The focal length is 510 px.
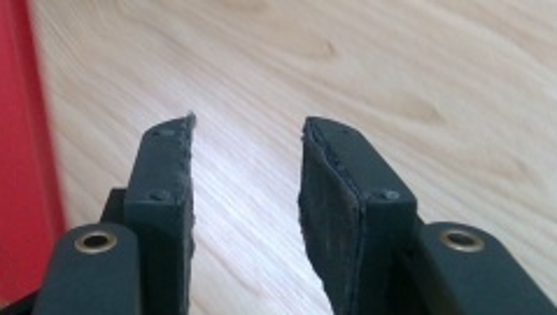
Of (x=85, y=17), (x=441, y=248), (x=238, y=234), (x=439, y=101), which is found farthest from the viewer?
(x=85, y=17)

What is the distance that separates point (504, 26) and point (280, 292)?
14.6 cm

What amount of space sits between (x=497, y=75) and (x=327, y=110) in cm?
6.8

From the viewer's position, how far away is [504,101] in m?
0.205

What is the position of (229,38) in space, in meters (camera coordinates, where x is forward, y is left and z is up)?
(0.224, 0.022, 0.053)

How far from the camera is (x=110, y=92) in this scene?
0.211 metres

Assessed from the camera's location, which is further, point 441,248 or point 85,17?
point 85,17

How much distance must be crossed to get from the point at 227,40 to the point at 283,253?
0.329 ft

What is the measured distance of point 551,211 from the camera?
183 millimetres

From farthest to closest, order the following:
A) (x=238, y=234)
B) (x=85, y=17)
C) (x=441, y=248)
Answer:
(x=85, y=17)
(x=238, y=234)
(x=441, y=248)

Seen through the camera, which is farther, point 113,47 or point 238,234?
point 113,47

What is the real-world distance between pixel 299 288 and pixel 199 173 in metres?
0.056

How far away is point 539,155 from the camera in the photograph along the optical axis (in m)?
0.193

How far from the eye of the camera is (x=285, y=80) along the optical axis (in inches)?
8.35

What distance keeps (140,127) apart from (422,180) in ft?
0.358

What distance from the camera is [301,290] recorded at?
17.0cm

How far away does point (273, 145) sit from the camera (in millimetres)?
197

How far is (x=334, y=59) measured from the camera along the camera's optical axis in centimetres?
21.7

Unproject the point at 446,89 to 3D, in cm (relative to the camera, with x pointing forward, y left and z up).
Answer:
(20.8, -6.4, 2.7)

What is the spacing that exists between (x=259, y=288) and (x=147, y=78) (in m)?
0.102

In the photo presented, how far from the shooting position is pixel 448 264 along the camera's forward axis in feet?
0.224

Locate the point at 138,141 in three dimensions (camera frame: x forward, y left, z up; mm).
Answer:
(198, 57, 7)

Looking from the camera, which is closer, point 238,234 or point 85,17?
point 238,234
